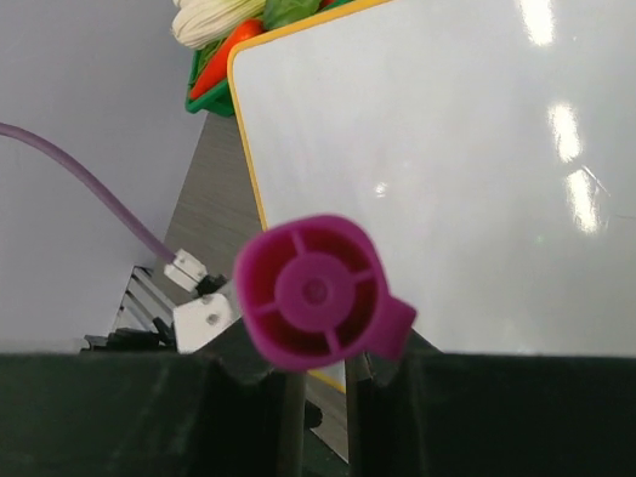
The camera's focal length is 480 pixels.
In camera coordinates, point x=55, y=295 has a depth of 758 mm.
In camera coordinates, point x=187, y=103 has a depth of 671 mm.
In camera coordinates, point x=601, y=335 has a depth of 205 mm.
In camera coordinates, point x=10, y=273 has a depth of 712 mm.
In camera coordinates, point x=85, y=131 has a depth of 717 mm.
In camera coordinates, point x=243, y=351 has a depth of 83 mm.
